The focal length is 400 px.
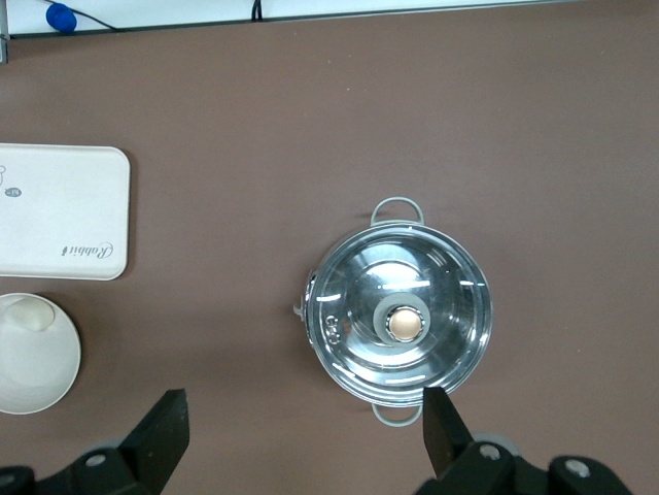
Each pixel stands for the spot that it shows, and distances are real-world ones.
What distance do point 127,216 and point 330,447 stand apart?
0.51 meters

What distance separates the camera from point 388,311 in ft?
1.61

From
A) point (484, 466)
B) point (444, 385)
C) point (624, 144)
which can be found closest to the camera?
point (484, 466)

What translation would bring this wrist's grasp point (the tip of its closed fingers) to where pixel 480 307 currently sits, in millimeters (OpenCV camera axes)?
(213, 20, 377)

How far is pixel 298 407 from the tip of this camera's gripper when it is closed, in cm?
53.8

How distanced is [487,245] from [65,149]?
0.72 metres

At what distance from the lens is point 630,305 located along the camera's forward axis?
646mm

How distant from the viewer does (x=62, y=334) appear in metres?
0.66

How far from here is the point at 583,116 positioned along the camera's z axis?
0.65 metres

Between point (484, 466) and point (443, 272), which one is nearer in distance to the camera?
point (484, 466)

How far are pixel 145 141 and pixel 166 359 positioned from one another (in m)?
0.36

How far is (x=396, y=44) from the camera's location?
25.64 inches

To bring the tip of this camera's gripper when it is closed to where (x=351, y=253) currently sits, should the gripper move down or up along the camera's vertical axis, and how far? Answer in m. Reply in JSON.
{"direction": "up", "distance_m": 0.054}

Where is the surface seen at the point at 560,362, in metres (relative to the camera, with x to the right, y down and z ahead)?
(0.376, 0.186, 0.649)

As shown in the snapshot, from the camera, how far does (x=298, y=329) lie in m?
0.66

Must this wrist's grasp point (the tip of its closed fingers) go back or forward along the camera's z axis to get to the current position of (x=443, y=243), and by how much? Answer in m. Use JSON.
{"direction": "forward", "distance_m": 0.371}

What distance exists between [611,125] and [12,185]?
995 mm

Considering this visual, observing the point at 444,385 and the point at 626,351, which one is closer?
the point at 444,385

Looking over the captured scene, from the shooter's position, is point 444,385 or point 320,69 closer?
point 444,385

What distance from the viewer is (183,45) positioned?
65.9cm

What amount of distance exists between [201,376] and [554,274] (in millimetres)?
607

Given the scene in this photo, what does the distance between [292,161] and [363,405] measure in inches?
16.54

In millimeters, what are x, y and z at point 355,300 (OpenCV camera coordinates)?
(37, 80, 620)

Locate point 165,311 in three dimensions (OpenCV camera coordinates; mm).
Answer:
(-279, 105, 664)

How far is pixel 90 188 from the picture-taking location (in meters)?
0.66

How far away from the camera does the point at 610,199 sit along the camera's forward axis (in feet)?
2.12

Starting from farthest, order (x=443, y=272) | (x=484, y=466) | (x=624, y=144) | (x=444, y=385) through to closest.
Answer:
(x=624, y=144) > (x=443, y=272) > (x=444, y=385) > (x=484, y=466)
